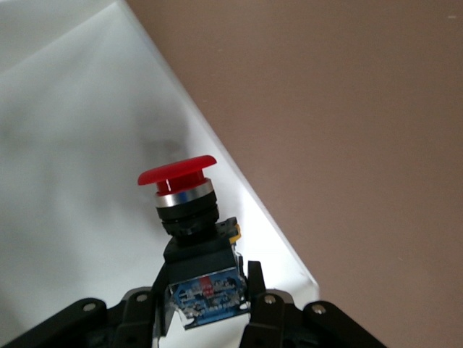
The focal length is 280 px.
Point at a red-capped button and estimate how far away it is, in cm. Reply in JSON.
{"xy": [182, 175], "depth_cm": 13.4}
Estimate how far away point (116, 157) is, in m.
0.202
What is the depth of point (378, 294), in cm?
37.9
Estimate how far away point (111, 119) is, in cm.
19.9
